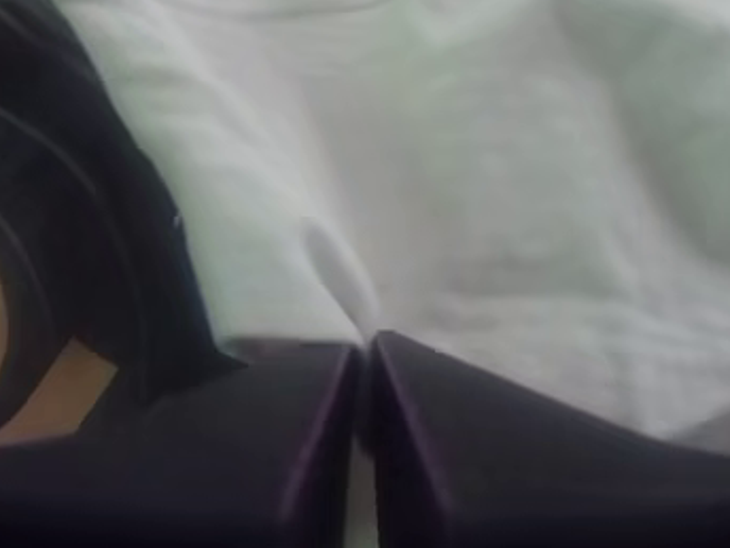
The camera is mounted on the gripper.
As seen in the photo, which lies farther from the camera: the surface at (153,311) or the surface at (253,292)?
The surface at (153,311)
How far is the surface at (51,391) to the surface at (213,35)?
Around 9.4 cm
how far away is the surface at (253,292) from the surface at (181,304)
Around 5.2 cm
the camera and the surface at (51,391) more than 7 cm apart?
Yes
